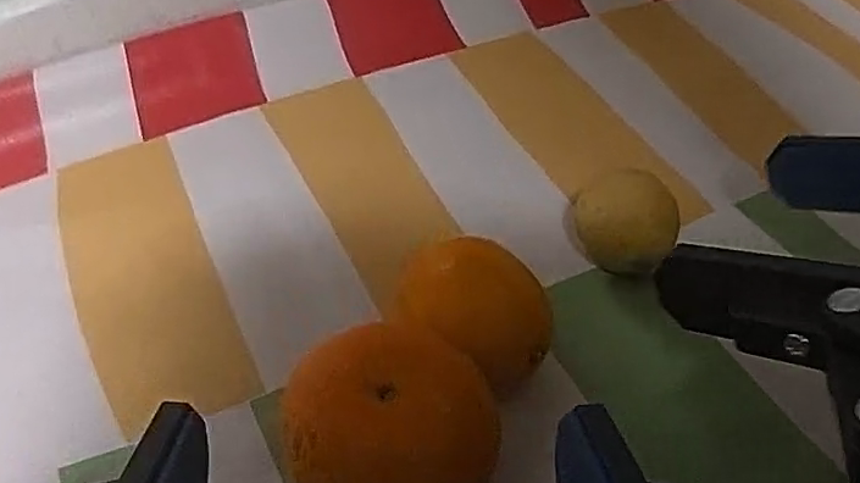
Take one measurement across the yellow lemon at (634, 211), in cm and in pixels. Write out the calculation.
Physical span: about 2.9 cm
Opposite edges: (584, 258), (666, 183)
Span in pixels = sqrt((666 - 584)^2 + (258 - 183)^2) = 111 px
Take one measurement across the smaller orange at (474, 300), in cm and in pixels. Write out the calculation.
Physical span: about 3.6 cm
Opposite edges: (413, 254), (546, 354)
Span in pixels = sqrt((546 - 413)^2 + (354 - 254)^2) = 166 px
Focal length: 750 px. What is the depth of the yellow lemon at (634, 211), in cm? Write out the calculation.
Distance = focal length * physical span / span in pixels = 750 * 2.9 / 111 = 19.6 cm
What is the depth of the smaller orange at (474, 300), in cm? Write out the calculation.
Distance = focal length * physical span / span in pixels = 750 * 3.6 / 166 = 16.3 cm
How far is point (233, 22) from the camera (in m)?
0.26
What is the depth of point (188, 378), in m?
0.17
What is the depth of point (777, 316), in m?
0.12
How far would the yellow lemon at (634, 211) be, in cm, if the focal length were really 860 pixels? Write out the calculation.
Distance = focal length * physical span / span in pixels = 860 * 2.9 / 111 = 22.5 cm
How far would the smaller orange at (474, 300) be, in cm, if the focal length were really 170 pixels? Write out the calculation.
Distance = focal length * physical span / span in pixels = 170 * 3.6 / 166 = 3.7 cm
